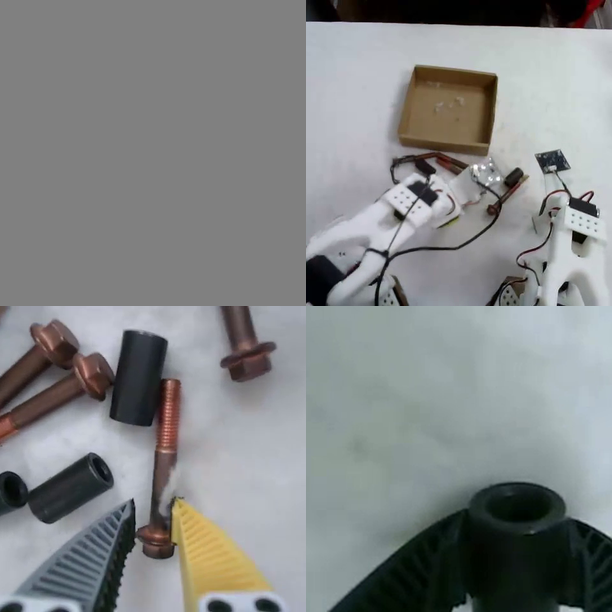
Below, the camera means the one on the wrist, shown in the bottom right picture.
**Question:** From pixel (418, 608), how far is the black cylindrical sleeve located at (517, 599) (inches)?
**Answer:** About 1.0 in.

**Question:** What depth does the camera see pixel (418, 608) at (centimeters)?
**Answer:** About 10.2 cm.

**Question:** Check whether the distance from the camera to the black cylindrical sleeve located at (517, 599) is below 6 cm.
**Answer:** No.

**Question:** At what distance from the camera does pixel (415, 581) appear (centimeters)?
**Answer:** About 10.9 cm.

